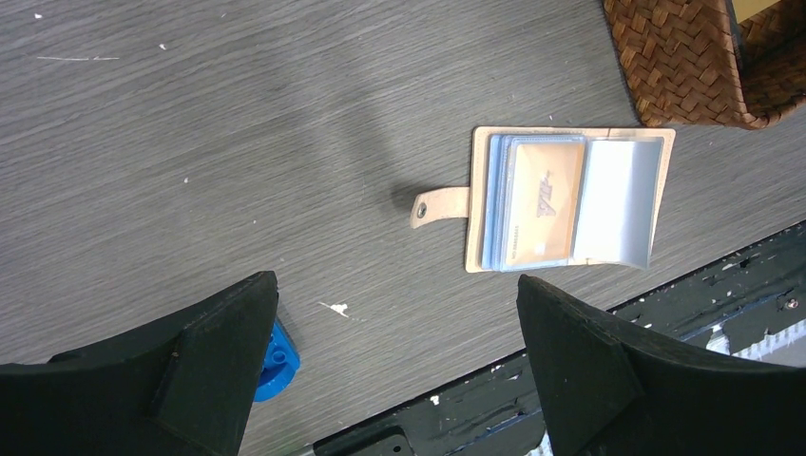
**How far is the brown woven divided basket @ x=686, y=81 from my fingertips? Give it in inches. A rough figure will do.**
9 in

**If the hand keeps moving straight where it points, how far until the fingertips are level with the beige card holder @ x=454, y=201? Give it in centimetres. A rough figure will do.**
11 cm

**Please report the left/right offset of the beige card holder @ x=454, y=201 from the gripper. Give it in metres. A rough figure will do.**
0.04 m right

